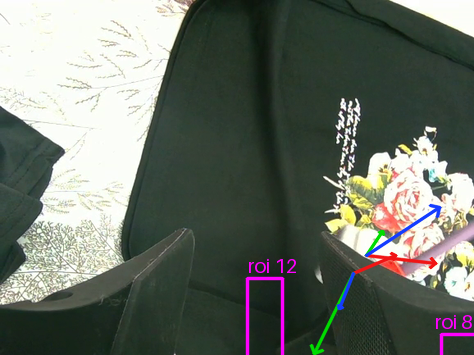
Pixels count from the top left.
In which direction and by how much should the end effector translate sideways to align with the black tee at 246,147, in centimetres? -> About 0.9 centimeters left, I think.
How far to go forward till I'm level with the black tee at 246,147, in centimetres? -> Looks like 14.9 centimeters.
